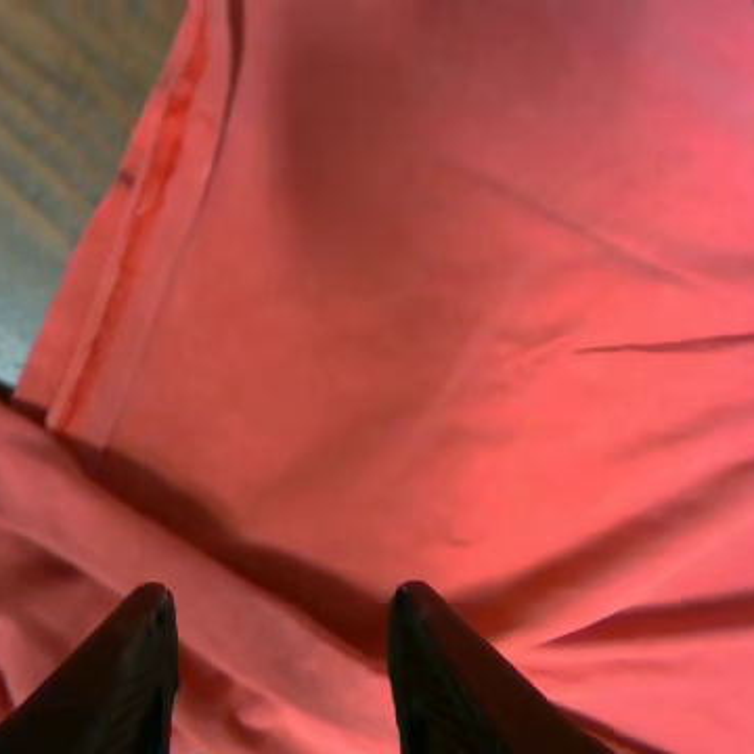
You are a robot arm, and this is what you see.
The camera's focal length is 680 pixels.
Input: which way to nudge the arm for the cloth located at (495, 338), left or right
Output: right
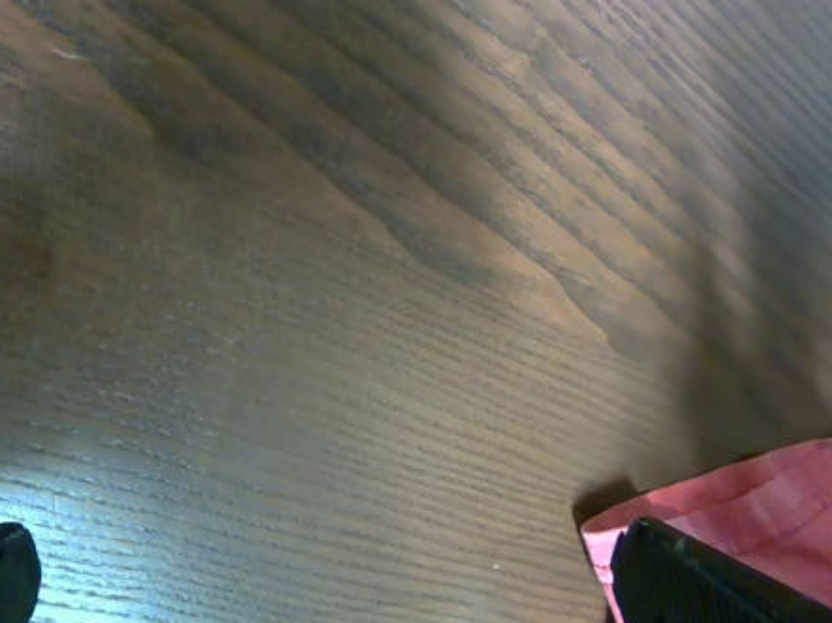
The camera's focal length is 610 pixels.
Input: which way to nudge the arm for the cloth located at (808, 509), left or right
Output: right
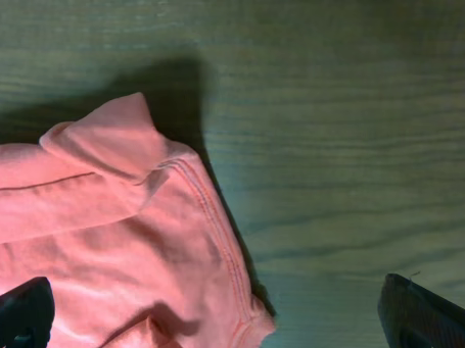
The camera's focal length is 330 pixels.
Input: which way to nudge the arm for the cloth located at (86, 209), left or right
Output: left
